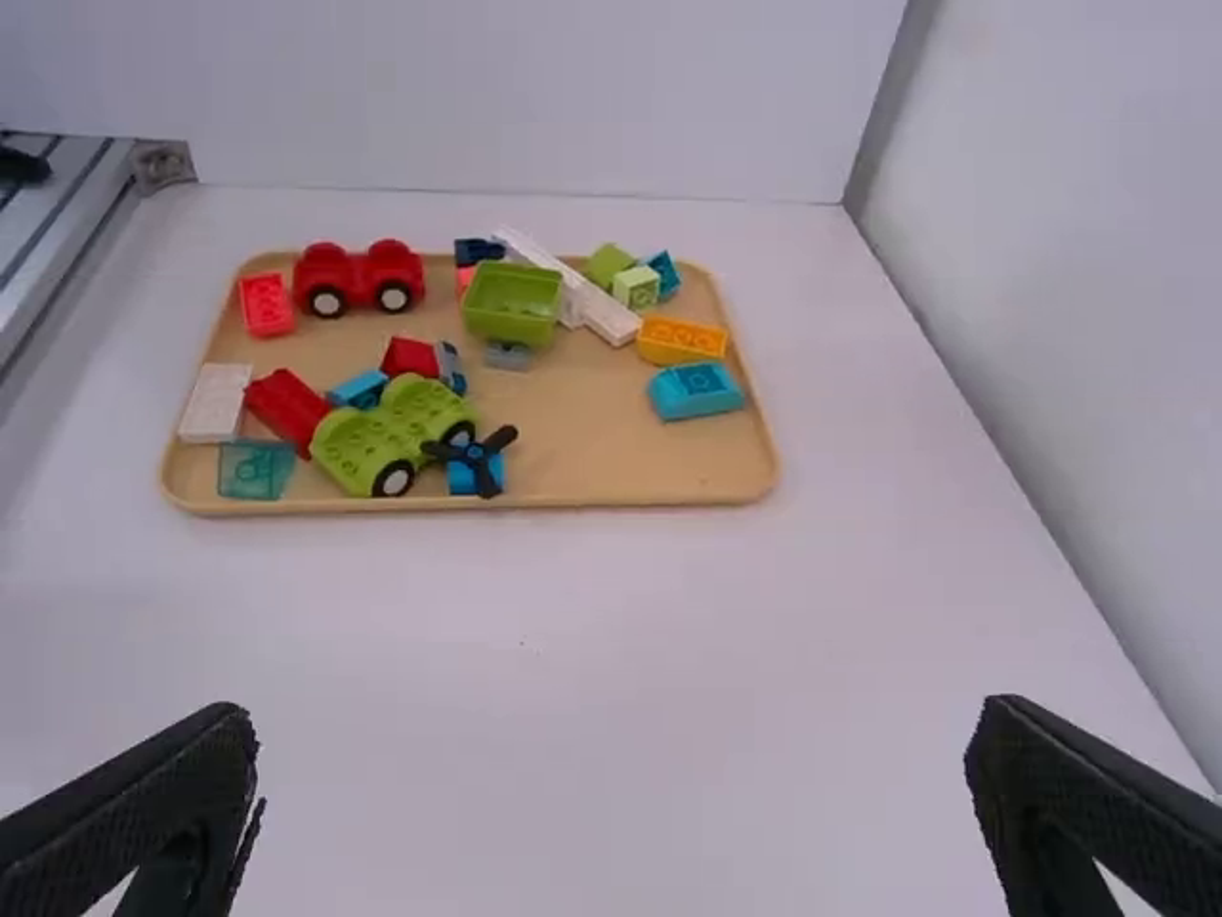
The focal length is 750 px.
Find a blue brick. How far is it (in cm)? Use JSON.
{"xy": [695, 390], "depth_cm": 51.7}
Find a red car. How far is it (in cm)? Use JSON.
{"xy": [359, 279], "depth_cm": 55.9}
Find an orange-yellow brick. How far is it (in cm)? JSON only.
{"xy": [684, 339], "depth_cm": 55.3}
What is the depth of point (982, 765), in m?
0.093
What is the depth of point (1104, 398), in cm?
48.3
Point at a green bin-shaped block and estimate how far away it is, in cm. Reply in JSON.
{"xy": [514, 302], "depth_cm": 54.9}
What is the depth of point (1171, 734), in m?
0.404
